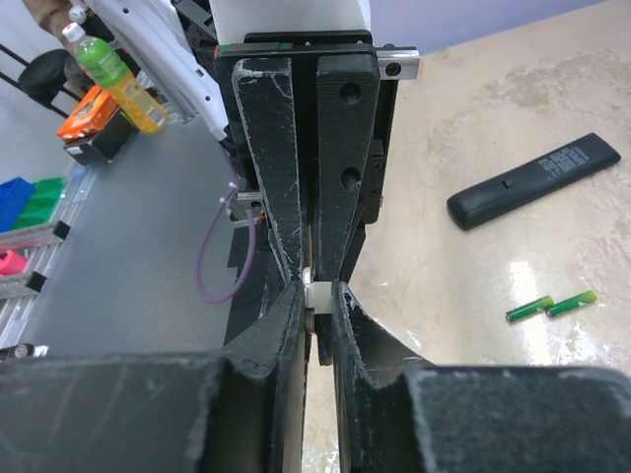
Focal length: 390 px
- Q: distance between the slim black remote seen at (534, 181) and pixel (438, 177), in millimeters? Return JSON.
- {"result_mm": 113}
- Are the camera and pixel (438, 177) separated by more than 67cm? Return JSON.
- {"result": false}
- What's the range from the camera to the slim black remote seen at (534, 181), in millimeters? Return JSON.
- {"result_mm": 428}
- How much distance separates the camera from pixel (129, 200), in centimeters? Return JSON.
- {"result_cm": 71.2}
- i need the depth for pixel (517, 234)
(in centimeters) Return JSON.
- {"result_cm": 42.1}
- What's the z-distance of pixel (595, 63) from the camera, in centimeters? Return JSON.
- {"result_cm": 50.3}
